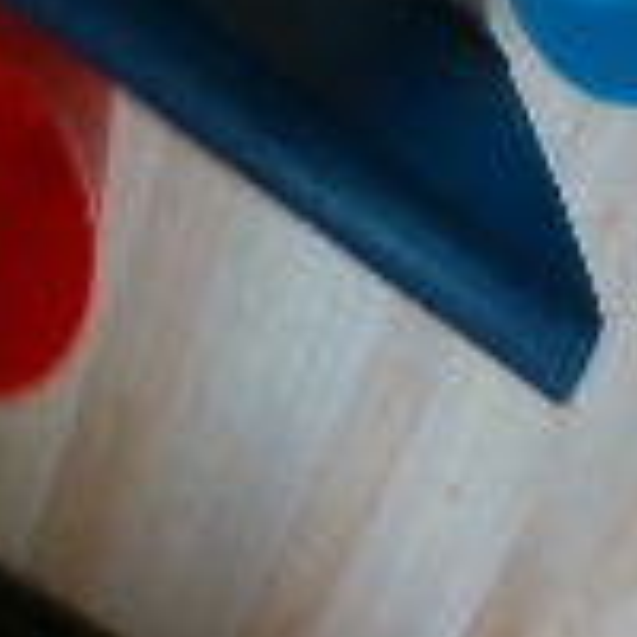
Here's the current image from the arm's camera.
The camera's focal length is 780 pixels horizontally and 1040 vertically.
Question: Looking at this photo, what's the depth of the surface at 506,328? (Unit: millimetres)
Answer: 156

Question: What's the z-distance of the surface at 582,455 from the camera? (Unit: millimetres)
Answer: 380

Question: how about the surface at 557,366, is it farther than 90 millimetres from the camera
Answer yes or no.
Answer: Yes

